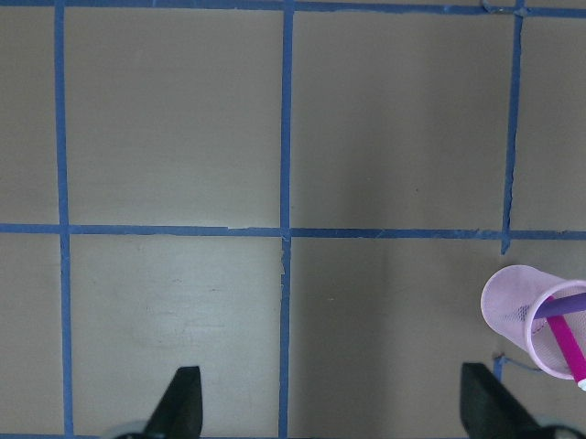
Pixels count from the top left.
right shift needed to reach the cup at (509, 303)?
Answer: yes
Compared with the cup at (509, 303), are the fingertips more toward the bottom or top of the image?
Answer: The fingertips are nearer the bottom of the image than the cup at (509, 303).
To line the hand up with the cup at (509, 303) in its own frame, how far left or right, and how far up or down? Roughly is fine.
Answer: Shift 8 in to the right and 2 in down.
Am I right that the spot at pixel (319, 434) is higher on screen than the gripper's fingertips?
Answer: No.
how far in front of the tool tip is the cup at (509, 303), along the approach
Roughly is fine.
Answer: 10 in or so.
